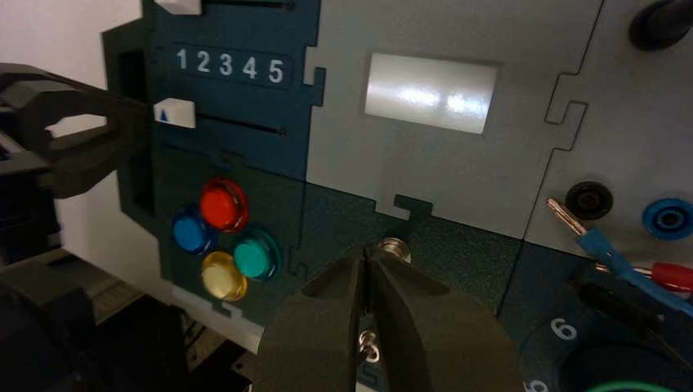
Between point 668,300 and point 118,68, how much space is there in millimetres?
276

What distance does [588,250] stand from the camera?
0.117 metres

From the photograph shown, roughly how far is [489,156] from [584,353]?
0.084 m

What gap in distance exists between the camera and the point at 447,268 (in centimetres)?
15.1

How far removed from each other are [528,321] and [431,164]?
0.076m

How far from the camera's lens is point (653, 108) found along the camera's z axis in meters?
0.107

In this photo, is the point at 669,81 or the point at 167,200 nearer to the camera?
the point at 669,81

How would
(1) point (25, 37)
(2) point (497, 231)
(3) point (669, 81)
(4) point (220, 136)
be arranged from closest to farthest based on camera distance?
(3) point (669, 81) < (2) point (497, 231) < (4) point (220, 136) < (1) point (25, 37)

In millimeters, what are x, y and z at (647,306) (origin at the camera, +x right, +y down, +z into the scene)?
(106, 38, 120)

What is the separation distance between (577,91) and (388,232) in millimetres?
89

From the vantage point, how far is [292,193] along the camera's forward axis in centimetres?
17.5

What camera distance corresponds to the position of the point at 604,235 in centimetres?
12.2

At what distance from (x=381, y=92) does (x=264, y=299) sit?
134 mm

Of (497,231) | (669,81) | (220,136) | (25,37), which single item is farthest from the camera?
(25,37)

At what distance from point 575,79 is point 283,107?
11.6 centimetres

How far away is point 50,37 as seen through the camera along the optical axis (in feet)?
1.145

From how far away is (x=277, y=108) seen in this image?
16.5 centimetres

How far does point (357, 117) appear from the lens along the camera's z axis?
0.150m

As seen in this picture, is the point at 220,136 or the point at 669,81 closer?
the point at 669,81

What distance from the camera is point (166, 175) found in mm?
210

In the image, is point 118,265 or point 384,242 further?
point 118,265

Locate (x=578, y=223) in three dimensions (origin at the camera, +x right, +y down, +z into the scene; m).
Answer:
(0.081, 0.009, 0.119)

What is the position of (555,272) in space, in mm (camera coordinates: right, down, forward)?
(81, 29, 132)
